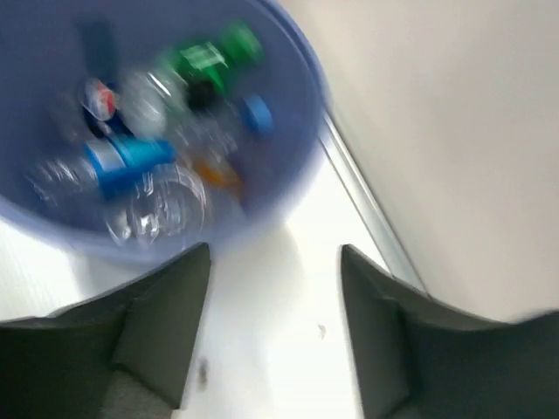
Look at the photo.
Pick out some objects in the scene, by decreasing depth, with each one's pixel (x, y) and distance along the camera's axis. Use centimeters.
- green plastic bottle: [206, 67], 32.2 cm
- clear plastic bottle: [152, 99], 30.3 cm
- blue plastic bin: [42, 57], 28.3 cm

